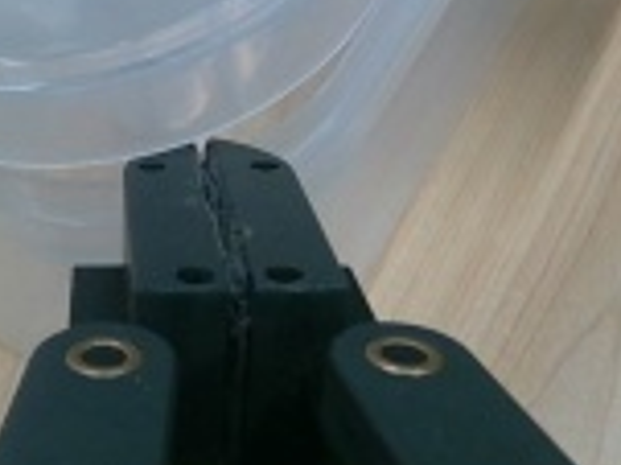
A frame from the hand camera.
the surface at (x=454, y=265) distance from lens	21.9cm
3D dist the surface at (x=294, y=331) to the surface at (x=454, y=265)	13.6cm
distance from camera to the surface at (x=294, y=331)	8.8cm
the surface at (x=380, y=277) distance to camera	21.7cm
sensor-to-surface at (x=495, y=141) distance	23.7cm
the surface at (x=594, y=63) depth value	25.0cm
